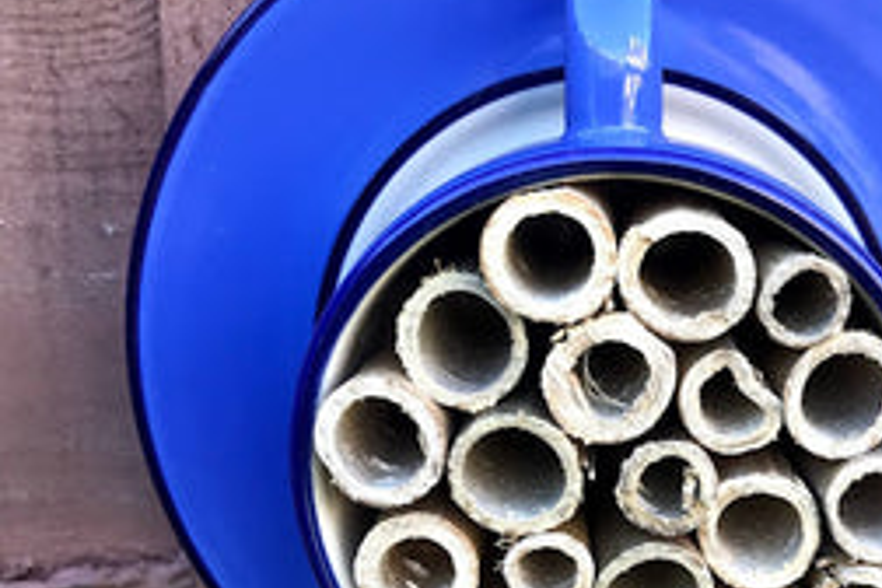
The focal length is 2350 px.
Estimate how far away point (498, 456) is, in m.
0.32
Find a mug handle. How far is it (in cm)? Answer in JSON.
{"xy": [610, 33], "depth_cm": 32.2}
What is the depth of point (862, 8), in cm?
36.6
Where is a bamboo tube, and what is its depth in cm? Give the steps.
Pixel: (379, 439)
Opposite edges: (355, 376), (411, 502)
Size in pixels = √((411 - 355)² + (502 - 376)²) = 138 px
Physical size ≈ 1.9 cm
Depth = focal length · physical size / size in pixels = 2350 · 1.9 / 138 = 32.4 cm
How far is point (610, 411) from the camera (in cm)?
31.4
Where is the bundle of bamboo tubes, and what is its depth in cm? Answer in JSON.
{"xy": [631, 470], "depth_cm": 31.4}
